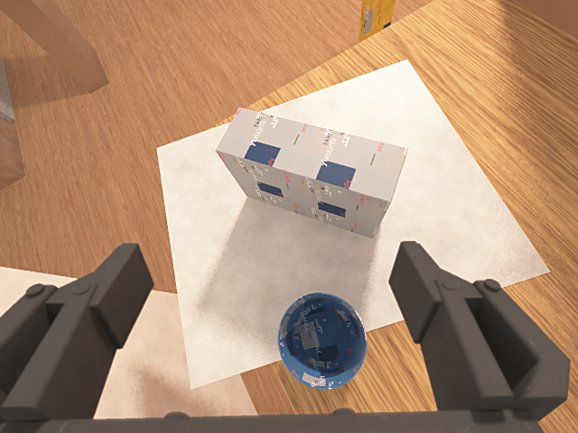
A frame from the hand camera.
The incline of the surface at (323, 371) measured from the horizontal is 78°.
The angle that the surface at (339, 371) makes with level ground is 81°.
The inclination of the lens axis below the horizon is 68°.
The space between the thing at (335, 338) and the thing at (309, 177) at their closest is 3 inches.
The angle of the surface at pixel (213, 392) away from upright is 0°.
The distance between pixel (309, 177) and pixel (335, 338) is 7 inches.
